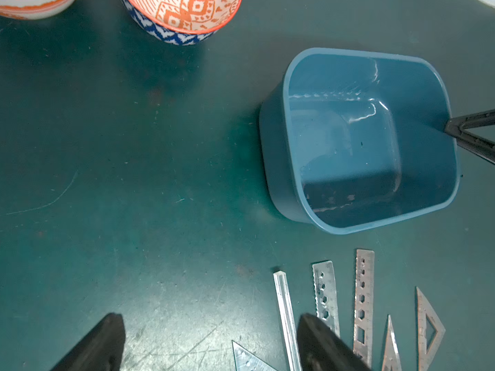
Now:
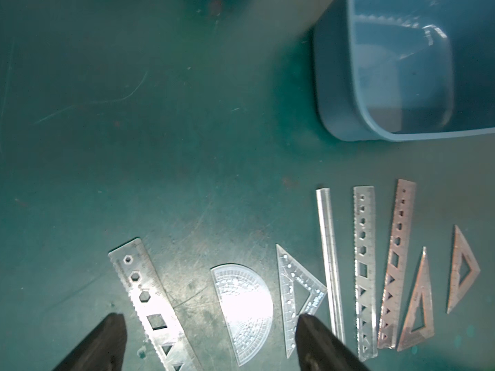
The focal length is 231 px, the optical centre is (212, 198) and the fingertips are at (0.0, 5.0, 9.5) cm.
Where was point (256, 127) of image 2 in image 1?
[204, 216]
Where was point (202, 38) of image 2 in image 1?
[141, 130]
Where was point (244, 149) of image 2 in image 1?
[192, 242]
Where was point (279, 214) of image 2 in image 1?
[235, 307]
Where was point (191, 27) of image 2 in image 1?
[129, 119]
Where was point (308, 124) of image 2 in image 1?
[260, 205]
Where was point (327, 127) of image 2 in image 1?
[278, 209]
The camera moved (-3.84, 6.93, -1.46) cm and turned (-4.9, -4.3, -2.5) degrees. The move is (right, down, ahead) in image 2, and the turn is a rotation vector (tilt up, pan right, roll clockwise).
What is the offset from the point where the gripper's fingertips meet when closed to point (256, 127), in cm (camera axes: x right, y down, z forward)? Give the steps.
Same point in image 1: (204, 216)
Lens distortion: small, but non-square pixels can throw off triangulation
Depth by eye ≈ 25.1 cm
Right of the camera ≈ 4.9 cm
Down from the camera ≈ -7.2 cm
From the fingertips = (right, down, depth) - fingertips = (4.9, -7.2, 25.1) - (0.0, 5.0, 9.5) = (4.9, -12.2, 15.6) cm
Would the fingertips close on that exact spot? no
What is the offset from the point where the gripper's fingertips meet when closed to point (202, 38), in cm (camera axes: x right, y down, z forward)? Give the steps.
Same point in image 1: (141, 130)
Lens distortion: small, but non-square pixels can throw off triangulation
Depth by eye ≈ 23.5 cm
Right of the camera ≈ -1.0 cm
Down from the camera ≈ -15.2 cm
From the fingertips = (right, down, depth) - fingertips = (-1.0, -15.2, 23.5) - (0.0, 5.0, 9.5) = (-1.0, -20.2, 14.0) cm
Would the fingertips close on that exact spot? no
